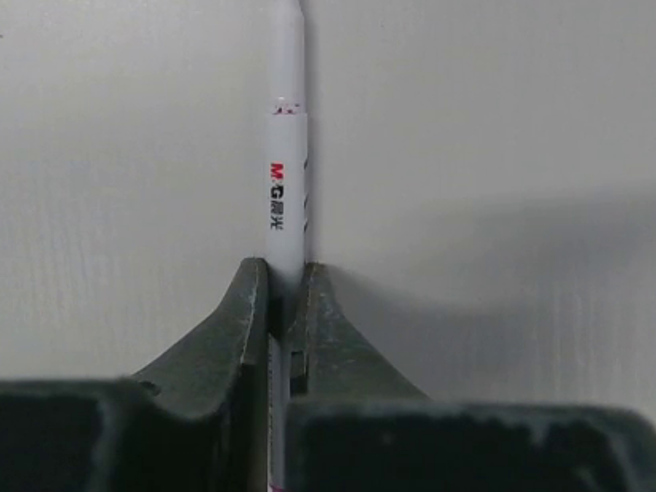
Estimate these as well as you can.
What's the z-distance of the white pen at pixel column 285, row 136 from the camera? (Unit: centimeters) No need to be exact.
approx. 14 centimeters
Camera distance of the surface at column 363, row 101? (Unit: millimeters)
approx. 137 millimeters
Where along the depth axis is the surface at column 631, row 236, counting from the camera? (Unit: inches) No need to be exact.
approx. 6 inches
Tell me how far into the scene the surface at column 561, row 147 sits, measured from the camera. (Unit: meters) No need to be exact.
approx. 0.14 meters
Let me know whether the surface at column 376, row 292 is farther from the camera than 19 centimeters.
no
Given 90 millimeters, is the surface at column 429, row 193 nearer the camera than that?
no
